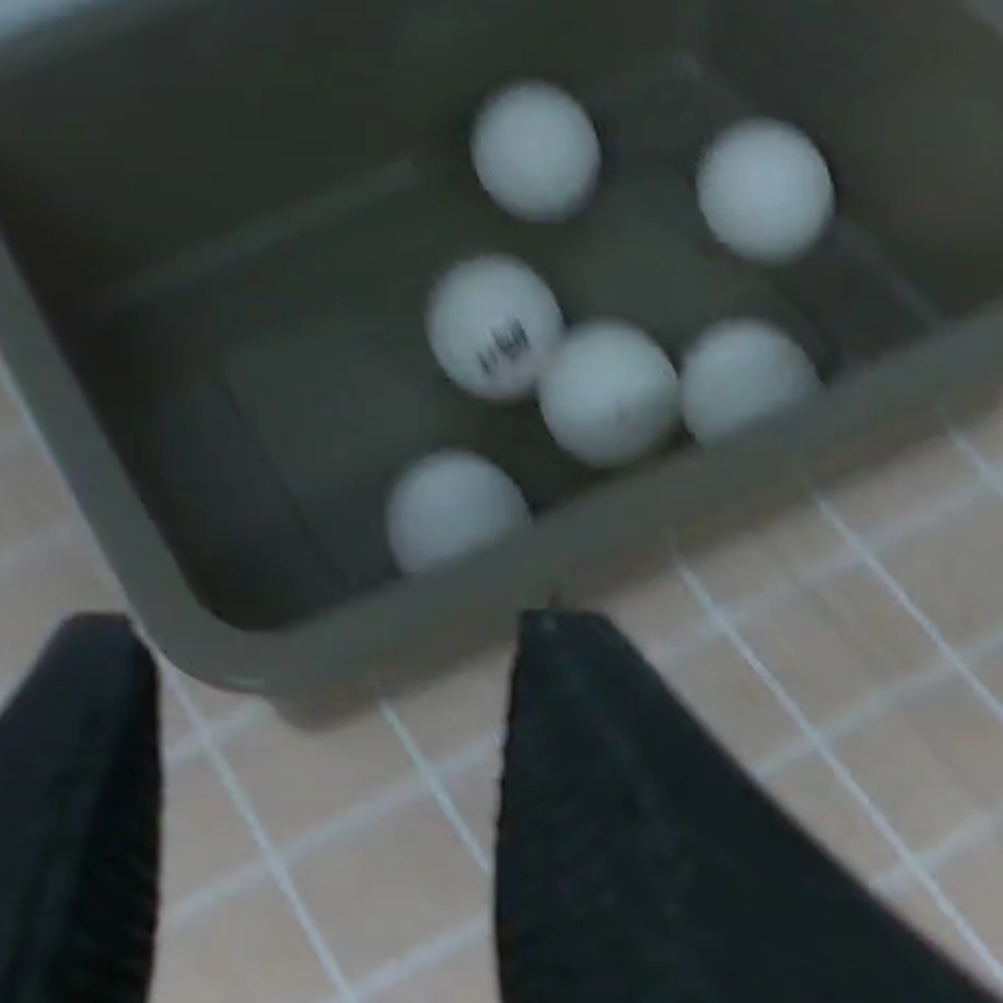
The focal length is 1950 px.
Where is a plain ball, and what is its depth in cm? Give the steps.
Pixel: (765, 191)
Endpoints: (714, 141), (815, 242)
Size in pixels = √((815 − 714)² + (242 − 141)²) = 143 px
Physical size ≈ 4.6 cm
Distance from the camera = focal length × physical size ÷ size in pixels = 1950 × 4.6 ÷ 143 = 62.7 cm
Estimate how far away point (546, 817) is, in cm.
10.2
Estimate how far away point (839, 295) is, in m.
0.63
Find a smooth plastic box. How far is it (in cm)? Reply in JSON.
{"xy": [198, 148], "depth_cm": 61.5}
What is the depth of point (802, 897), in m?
0.08
